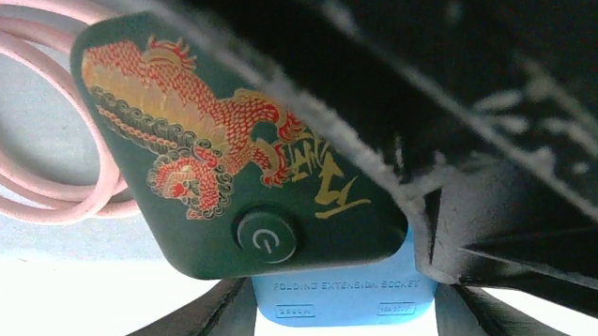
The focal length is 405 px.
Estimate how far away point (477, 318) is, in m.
0.092
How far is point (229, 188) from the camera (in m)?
0.077
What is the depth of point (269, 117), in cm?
7.0
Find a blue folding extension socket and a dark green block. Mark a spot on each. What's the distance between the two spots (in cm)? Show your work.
Blue folding extension socket: at (332, 294), depth ~ 13.6 cm
Dark green block: at (220, 142), depth ~ 7.3 cm
Offset in the image plane ~ 4.3 cm
Depth offset = 13.6 - 7.3 = 6.3 cm
Straight-line distance = sqrt(offset in the image plane**2 + depth offset**2) = sqrt(4.3**2 + 6.3**2) = 7.6 cm
